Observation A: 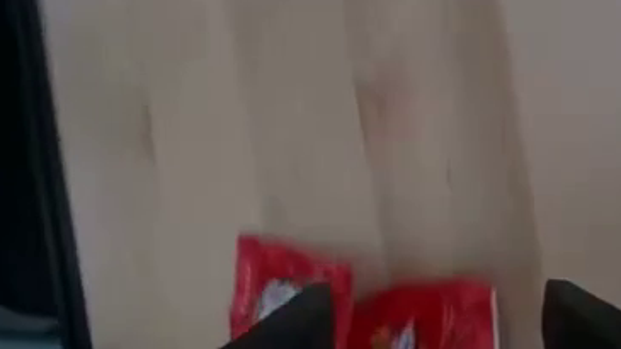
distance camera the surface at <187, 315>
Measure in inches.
Close to 8.7 inches.
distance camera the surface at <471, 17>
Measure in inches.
That's 6.3 inches.
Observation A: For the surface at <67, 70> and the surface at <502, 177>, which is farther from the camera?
I think the surface at <67, 70>.
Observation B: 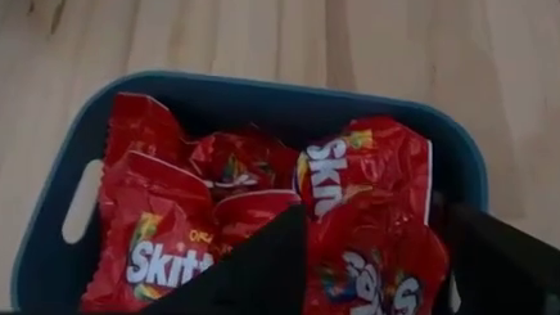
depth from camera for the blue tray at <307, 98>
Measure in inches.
The blue tray at <307, 98> sits about 6.3 inches away.
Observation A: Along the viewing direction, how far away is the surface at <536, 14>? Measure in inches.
Somewhere near 6.0 inches.
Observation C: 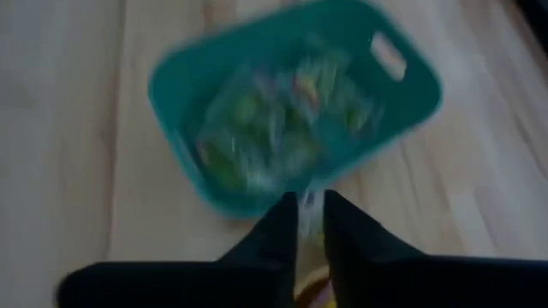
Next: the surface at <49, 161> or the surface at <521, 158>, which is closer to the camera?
Pretty sure it's the surface at <49, 161>.
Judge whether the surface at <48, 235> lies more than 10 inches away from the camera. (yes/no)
no
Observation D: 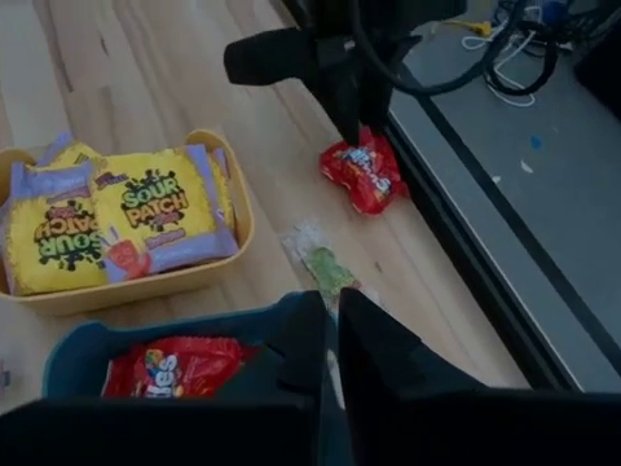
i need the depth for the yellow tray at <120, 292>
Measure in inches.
Roughly 9.2 inches from the viewpoint.
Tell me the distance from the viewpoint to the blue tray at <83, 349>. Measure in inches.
8.4 inches, roughly.
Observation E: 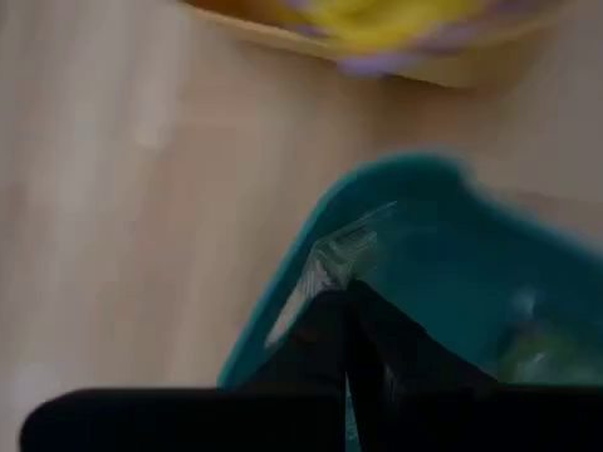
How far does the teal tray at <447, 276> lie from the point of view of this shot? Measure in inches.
That's 5.5 inches.
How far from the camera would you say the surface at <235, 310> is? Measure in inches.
It's 6.8 inches away.
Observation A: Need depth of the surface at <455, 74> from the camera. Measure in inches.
Estimated at 6.5 inches.
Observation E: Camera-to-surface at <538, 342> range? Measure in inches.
5.2 inches.
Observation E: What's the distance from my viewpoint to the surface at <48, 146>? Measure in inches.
Roughly 8.4 inches.
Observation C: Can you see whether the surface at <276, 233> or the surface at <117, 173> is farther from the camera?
It's the surface at <117, 173>.
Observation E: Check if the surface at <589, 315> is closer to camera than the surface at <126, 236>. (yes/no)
yes
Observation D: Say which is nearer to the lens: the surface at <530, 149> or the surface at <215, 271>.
Looks like the surface at <215, 271>.
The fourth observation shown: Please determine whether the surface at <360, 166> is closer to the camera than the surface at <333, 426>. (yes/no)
no
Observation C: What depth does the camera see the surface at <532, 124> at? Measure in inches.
The camera is 9.3 inches from the surface at <532, 124>.
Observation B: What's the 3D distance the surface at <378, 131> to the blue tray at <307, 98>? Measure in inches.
I get 1.2 inches.
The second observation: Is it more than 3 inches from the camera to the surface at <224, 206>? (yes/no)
yes
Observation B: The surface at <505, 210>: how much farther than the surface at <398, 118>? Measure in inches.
I'd say 1.2 inches.
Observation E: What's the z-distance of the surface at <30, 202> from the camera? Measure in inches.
Its depth is about 8.5 inches.
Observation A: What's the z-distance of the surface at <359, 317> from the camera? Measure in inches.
6.9 inches.
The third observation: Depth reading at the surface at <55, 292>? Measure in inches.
Maybe 6.3 inches.
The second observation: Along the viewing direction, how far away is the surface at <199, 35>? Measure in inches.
Estimated at 9.7 inches.
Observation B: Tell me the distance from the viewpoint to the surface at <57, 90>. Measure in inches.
Roughly 9.9 inches.
